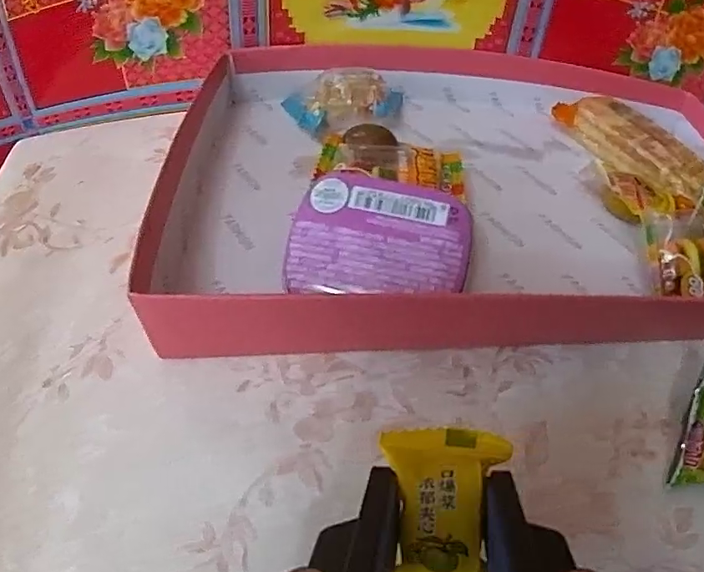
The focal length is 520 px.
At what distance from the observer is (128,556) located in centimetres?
12.1

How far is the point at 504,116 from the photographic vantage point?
10.49 inches

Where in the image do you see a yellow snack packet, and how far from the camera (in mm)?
[442,515], 105 mm

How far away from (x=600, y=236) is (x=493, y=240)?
0.169ft

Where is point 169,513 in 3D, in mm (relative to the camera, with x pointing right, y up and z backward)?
(-55, -63, -130)

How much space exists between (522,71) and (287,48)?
13.0cm

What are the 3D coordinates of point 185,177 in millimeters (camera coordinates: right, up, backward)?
(-70, 46, -202)

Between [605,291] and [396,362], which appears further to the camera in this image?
[605,291]

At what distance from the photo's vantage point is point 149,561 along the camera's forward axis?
120 mm

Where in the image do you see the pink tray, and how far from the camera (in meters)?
[482, 326], 0.154 meters

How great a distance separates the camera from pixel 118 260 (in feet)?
0.637

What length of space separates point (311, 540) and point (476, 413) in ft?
0.209

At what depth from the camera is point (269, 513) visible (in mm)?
131

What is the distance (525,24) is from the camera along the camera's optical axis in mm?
243

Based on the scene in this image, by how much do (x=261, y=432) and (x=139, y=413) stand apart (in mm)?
42

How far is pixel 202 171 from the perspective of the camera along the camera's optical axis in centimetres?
22.2

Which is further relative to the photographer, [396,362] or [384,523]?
[396,362]

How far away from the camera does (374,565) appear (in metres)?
0.080

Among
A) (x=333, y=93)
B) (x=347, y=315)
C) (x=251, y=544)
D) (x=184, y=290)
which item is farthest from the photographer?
(x=333, y=93)
